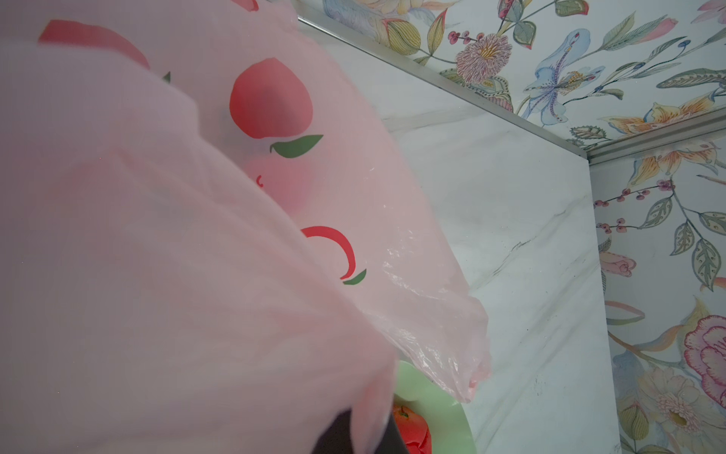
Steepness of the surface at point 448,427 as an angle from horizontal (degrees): 51
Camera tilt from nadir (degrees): 28
